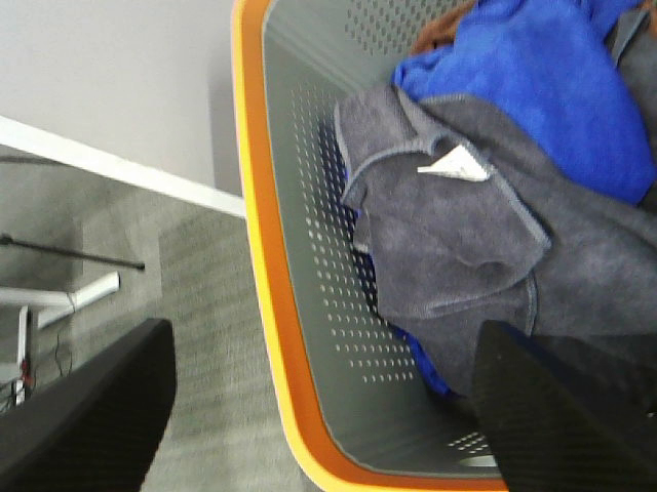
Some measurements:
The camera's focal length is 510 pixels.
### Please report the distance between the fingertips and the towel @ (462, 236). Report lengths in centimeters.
20.7

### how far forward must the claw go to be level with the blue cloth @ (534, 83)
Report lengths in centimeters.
25.3

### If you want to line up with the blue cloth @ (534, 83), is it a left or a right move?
right

